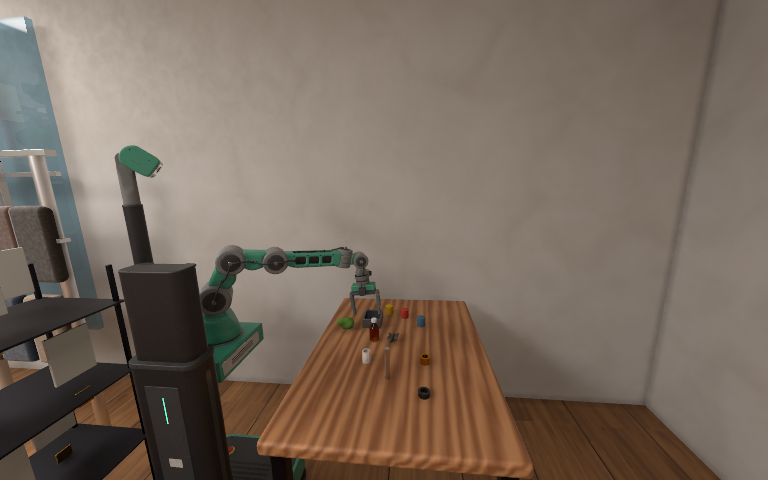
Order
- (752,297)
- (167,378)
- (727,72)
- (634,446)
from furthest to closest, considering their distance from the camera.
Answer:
(634,446)
(727,72)
(752,297)
(167,378)

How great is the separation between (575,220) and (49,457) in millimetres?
2812

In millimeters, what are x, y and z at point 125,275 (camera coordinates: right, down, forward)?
(-751, 103, 827)

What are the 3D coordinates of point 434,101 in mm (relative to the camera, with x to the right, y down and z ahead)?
(303, -832, 1708)

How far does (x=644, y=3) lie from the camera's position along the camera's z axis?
59.25 inches

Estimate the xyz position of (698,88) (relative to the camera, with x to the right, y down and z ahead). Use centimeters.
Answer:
(172.0, -82.8, 155.5)

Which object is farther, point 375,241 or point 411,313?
point 375,241

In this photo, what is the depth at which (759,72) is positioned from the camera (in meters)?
1.31

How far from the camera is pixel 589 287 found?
1834 mm

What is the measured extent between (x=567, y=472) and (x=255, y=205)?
242.1 cm

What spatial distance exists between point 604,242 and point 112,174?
131.88 inches

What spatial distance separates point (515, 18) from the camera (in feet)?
5.18

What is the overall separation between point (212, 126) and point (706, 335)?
124.73 inches

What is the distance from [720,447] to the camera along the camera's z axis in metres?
1.47

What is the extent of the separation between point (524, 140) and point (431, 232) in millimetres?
777

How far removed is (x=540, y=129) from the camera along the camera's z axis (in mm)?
1678

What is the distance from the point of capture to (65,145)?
2.02 m

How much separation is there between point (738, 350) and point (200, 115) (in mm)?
3277

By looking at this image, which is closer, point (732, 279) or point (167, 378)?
point (167, 378)

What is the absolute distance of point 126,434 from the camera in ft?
4.16

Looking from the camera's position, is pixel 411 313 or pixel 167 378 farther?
pixel 411 313

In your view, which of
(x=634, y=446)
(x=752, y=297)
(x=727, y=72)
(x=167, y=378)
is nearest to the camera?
(x=167, y=378)

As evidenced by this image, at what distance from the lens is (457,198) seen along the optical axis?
1808 mm
